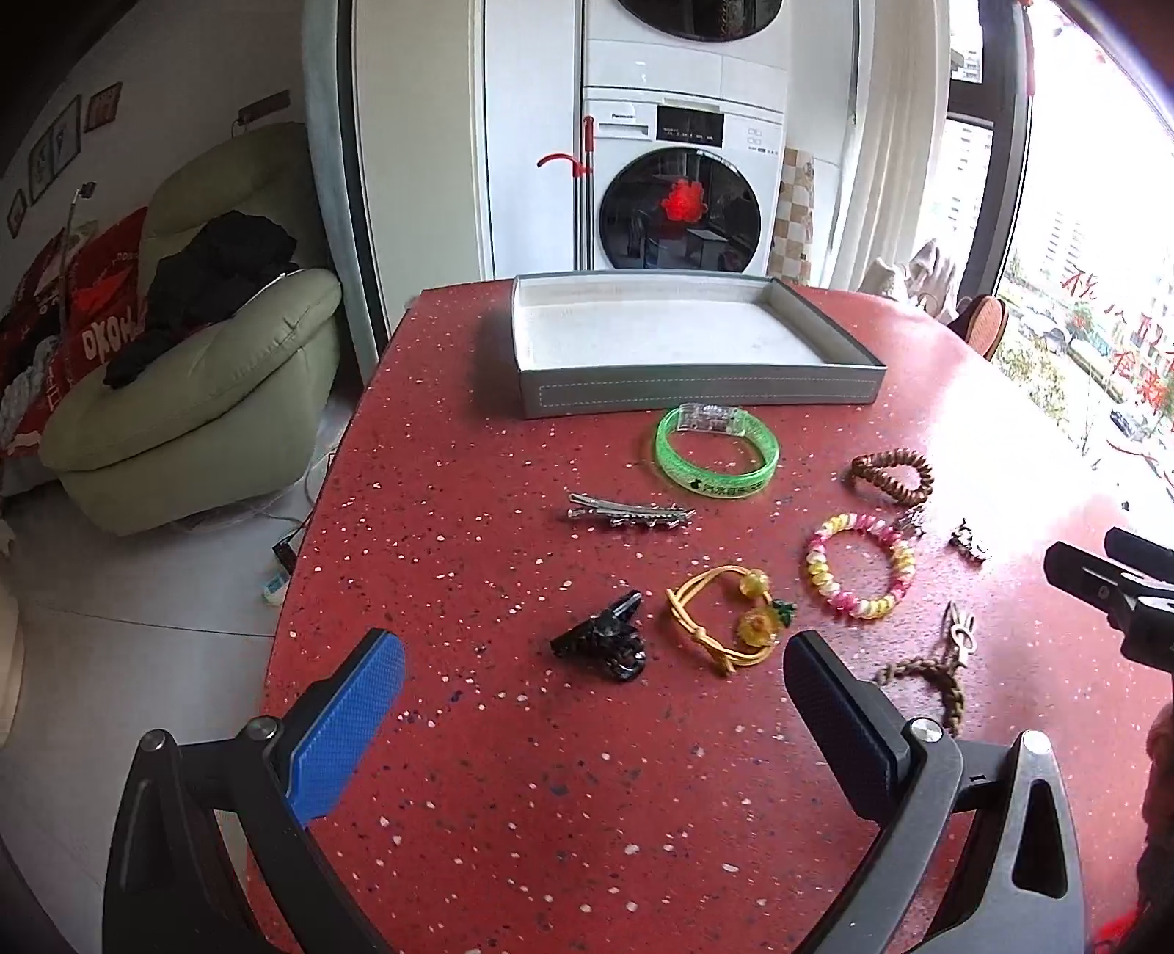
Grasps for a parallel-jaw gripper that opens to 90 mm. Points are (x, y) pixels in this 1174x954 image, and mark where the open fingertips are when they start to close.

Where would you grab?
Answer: [[677, 666], [773, 569]]

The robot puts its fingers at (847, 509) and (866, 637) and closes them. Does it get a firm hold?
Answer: Yes

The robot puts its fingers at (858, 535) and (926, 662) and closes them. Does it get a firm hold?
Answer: No

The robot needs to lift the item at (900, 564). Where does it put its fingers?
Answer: [[838, 509], [907, 625]]

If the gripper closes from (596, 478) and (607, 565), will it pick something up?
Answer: Yes

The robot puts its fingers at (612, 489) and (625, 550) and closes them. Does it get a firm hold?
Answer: Yes

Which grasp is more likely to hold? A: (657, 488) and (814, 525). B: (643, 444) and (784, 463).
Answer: B

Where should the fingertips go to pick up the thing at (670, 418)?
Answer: [[643, 437], [786, 473]]

